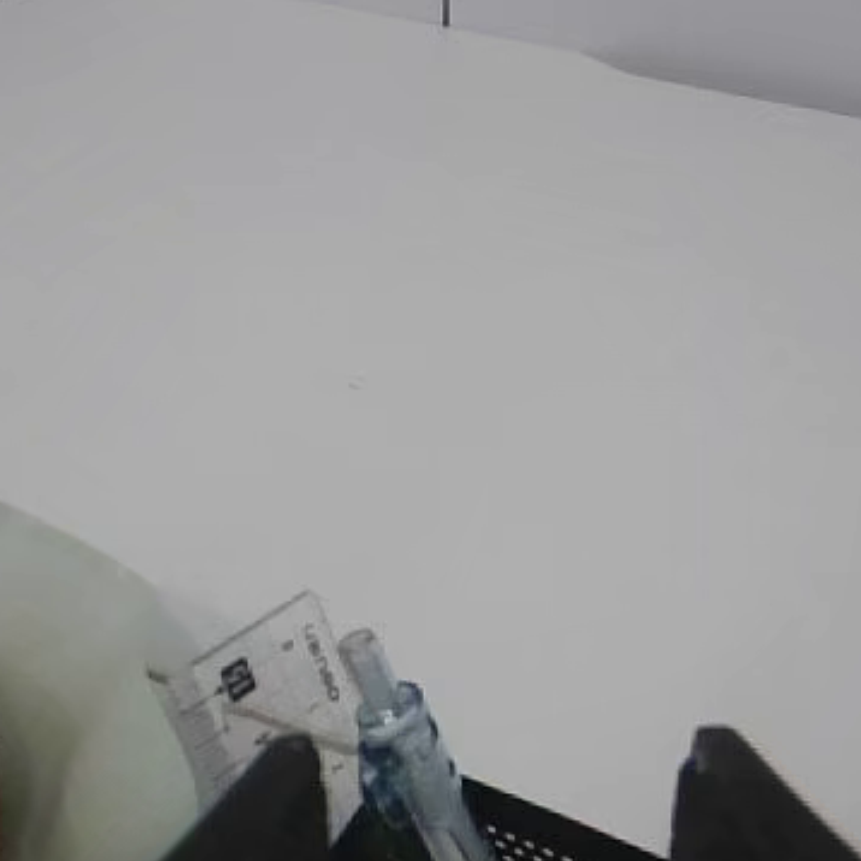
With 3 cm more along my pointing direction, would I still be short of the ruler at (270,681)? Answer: yep
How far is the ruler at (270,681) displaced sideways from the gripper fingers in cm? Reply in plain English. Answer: The side offset from the fingertips to the ruler at (270,681) works out to 3.1 cm left.
